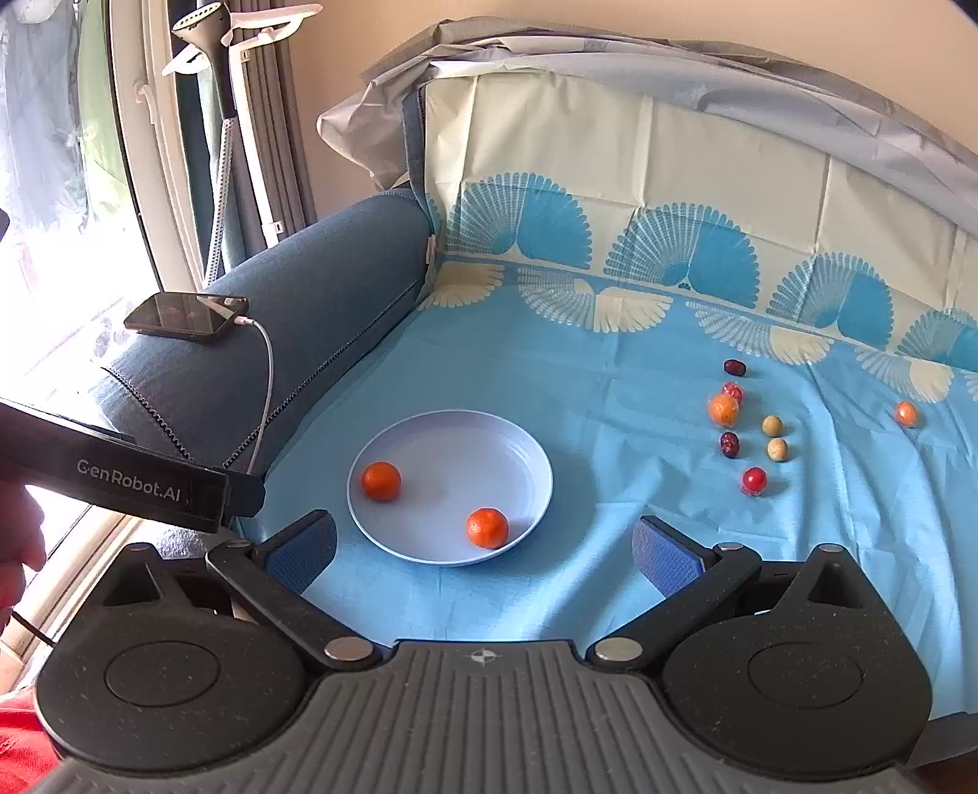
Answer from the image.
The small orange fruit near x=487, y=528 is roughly 3.7 centimetres across.
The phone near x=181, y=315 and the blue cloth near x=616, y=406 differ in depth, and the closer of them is the phone.
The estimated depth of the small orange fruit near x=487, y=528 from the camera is 38.1 centimetres.
